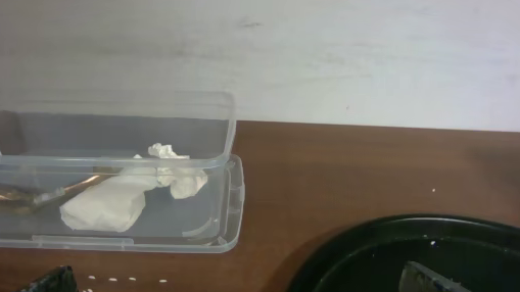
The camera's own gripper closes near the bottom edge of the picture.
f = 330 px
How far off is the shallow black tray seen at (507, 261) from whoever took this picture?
Around 32.7 centimetres
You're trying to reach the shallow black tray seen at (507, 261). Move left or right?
Right
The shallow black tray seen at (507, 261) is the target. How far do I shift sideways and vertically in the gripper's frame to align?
26.7 centimetres right; 15.9 centimetres down
